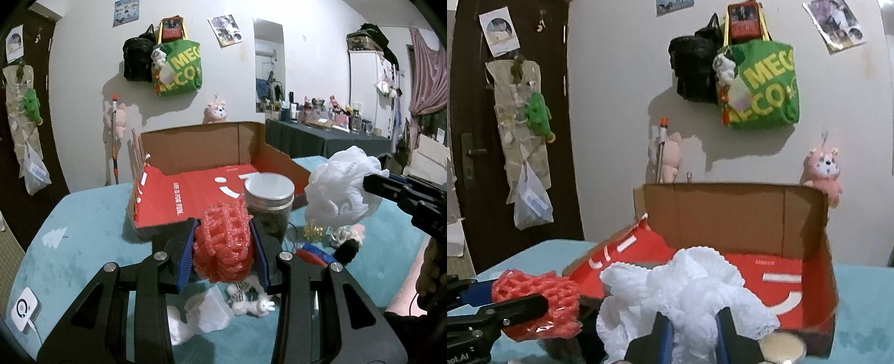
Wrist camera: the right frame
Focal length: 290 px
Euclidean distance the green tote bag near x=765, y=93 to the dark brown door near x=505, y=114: 119.7 cm
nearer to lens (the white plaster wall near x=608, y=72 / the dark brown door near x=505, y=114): The dark brown door
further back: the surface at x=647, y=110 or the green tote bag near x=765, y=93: The surface at x=647, y=110
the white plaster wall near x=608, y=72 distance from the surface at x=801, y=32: 103.5 cm
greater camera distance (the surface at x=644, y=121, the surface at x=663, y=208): The surface at x=644, y=121
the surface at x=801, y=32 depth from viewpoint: 109.4 cm
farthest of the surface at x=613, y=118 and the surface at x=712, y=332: The surface at x=613, y=118
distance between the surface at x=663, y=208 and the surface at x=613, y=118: 113.2 cm
